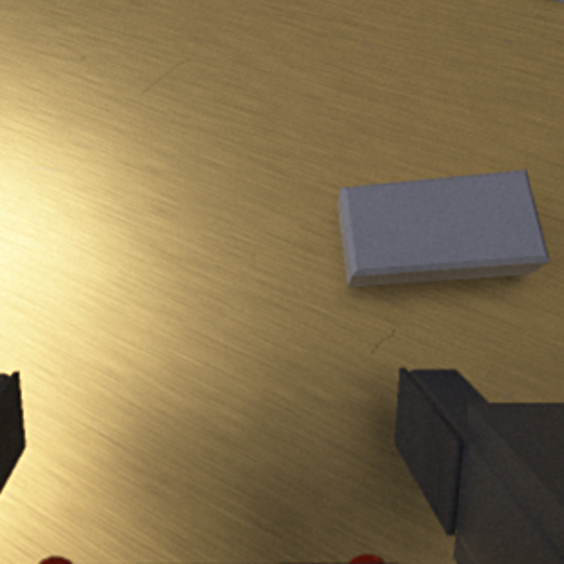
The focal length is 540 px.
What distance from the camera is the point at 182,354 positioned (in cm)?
15.8

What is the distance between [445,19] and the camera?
0.602 feet

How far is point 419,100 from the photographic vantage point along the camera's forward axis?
0.176 meters

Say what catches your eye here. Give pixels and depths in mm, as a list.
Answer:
- block (441, 229): 150 mm

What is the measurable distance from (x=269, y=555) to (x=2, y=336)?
0.100 metres

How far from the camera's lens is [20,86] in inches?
7.20

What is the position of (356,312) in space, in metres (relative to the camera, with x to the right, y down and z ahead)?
(0.020, 0.008, 0.161)

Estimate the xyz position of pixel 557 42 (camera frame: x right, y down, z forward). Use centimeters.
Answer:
(8.6, -7.7, 18.0)

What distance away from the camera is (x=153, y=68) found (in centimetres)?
18.3

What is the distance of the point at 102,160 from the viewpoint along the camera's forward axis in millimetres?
174

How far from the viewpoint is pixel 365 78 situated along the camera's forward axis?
0.179 metres

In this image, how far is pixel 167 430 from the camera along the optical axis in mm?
153
